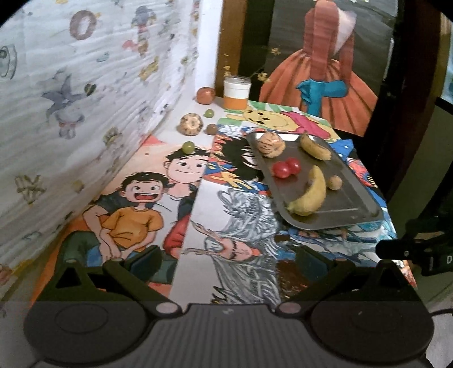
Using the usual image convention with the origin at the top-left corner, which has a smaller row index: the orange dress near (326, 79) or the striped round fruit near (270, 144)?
the orange dress
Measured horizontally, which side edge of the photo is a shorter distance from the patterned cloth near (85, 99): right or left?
left
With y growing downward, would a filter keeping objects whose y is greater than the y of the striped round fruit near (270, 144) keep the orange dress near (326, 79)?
no
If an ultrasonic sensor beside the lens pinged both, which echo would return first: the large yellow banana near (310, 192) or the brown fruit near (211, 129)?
the large yellow banana
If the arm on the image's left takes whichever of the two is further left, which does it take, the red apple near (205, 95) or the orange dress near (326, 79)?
the red apple
